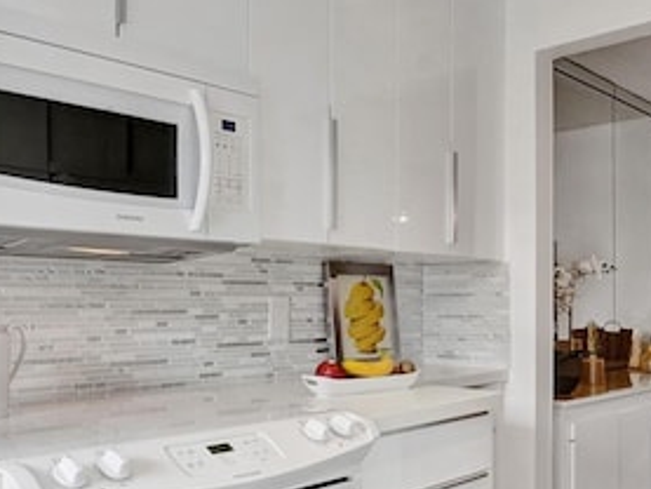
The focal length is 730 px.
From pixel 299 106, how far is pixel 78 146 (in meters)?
0.74

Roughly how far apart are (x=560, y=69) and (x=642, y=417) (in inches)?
65.7

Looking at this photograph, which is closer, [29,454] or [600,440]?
[29,454]

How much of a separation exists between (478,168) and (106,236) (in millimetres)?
1695

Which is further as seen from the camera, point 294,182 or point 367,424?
point 294,182

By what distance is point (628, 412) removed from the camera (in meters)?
3.56

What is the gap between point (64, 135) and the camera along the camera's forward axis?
151 centimetres

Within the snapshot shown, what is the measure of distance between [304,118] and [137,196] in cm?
64

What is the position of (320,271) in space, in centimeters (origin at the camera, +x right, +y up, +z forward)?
(-3, -10, 273)

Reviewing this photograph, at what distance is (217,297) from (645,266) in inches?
150

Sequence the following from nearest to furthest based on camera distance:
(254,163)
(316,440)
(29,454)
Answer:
(29,454) → (316,440) → (254,163)

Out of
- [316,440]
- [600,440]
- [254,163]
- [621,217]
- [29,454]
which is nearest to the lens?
[29,454]

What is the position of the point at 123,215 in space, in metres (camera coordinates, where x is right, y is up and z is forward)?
(-0.46, 0.07, 1.60)

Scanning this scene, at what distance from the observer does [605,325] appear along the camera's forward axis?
472 cm

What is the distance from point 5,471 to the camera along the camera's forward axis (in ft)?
3.47

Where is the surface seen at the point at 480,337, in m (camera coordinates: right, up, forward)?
(0.59, -0.38, 3.04)

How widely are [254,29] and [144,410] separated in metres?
1.04

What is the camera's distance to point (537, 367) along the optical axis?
291cm

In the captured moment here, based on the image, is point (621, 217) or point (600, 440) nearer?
point (600, 440)

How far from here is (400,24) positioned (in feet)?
8.31

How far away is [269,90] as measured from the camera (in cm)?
201

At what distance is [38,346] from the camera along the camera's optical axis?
71.2 inches

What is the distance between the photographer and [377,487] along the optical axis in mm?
1820
